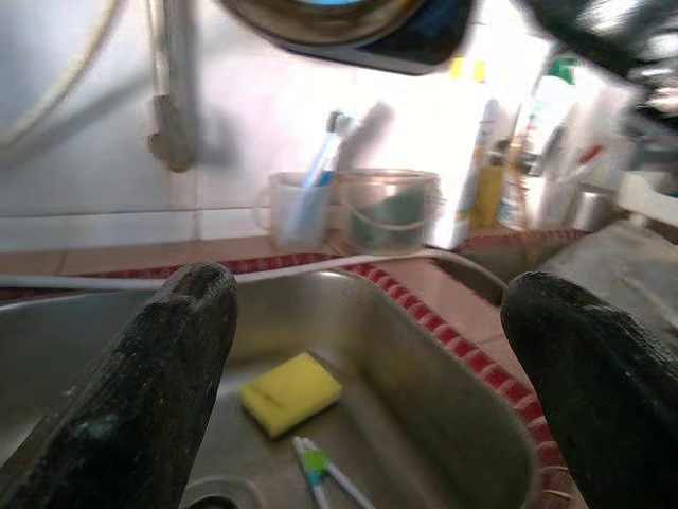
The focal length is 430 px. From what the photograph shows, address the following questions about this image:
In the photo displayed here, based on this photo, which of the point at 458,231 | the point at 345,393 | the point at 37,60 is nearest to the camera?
the point at 37,60

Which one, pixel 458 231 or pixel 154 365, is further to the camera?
pixel 458 231

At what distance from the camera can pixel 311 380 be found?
0.469 m

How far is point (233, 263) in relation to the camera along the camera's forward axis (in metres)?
0.443

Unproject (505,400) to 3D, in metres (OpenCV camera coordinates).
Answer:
(0.118, 0.106, 0.306)

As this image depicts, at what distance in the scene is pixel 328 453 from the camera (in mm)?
420

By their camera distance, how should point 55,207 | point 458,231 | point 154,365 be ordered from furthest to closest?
point 458,231 → point 55,207 → point 154,365

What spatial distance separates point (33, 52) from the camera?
355 mm

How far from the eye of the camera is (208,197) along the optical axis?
1.555 ft

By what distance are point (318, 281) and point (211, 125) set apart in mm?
199

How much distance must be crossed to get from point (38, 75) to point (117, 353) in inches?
16.18

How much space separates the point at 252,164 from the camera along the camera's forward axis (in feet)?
1.582

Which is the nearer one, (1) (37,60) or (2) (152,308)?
(2) (152,308)

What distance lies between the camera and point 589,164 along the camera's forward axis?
67.2 centimetres

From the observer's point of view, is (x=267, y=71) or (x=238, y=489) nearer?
(x=238, y=489)

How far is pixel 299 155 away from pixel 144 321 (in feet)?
1.482

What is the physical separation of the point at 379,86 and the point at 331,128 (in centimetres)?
13.5

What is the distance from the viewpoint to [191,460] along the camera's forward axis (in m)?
0.077

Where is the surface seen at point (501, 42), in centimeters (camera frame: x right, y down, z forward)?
(21.5, -28.3, 56.9)

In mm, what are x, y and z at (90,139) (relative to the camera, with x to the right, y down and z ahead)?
(-237, -107, 399)

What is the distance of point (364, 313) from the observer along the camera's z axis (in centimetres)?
45.9

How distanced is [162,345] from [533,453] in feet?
0.905

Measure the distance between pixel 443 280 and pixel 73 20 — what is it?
1.373ft
